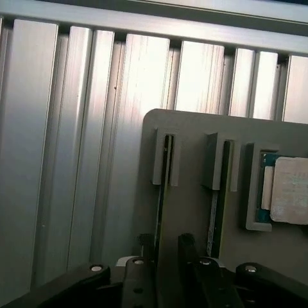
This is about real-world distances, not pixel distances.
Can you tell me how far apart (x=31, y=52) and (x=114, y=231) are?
14.2 centimetres

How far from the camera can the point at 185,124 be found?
0.579ft

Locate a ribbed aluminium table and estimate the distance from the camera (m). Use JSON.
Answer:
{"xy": [40, 160], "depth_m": 0.178}

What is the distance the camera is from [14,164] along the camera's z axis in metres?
0.18

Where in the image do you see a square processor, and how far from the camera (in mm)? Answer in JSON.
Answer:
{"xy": [301, 190], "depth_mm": 165}

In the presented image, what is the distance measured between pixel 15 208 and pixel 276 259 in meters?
0.19

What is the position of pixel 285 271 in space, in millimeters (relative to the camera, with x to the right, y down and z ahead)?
(93, 83, 178)

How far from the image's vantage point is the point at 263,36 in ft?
0.61

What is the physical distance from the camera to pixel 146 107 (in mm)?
182

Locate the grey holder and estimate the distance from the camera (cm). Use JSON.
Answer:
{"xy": [194, 132], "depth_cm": 17.6}

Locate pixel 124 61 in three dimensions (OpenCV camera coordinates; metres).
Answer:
(-0.021, -0.066, 0.182)

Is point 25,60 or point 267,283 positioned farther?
point 25,60

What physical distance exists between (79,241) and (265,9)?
215 mm

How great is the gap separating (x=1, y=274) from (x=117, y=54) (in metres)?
0.18

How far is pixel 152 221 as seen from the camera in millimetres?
175

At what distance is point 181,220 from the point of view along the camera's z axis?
17.5 cm

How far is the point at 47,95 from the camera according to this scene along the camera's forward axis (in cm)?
17.9

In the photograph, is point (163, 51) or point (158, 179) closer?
point (158, 179)

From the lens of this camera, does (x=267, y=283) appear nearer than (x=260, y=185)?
Yes

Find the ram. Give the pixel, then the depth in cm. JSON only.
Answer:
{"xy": [163, 186], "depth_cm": 15.8}

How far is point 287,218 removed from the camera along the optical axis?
6.51 inches
